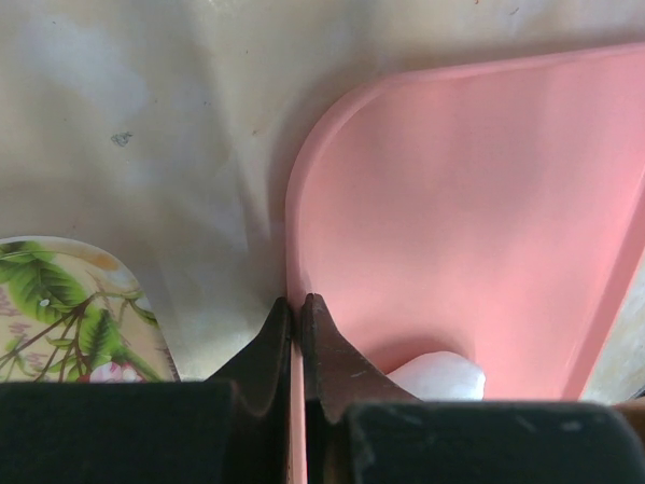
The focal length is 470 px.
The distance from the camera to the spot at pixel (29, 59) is 3.4 inches.
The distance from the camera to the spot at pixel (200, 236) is 4.9 inches.
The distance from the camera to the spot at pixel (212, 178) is 4.7 inches.
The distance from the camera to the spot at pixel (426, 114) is 5.8 inches.
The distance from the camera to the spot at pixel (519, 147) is 7.1 inches.
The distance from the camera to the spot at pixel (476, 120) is 6.3 inches.
